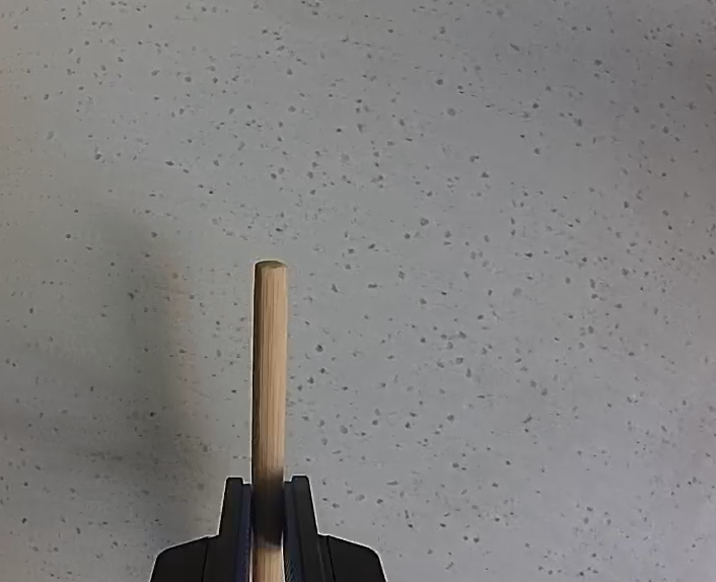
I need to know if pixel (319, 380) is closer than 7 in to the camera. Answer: Yes.
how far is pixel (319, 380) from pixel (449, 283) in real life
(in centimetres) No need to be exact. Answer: 4 cm.
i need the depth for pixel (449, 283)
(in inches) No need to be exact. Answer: 6 in.
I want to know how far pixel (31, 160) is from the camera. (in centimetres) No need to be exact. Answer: 14 cm.
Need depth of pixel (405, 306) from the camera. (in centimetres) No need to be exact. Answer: 14 cm.
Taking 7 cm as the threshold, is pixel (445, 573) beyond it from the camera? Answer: Yes.
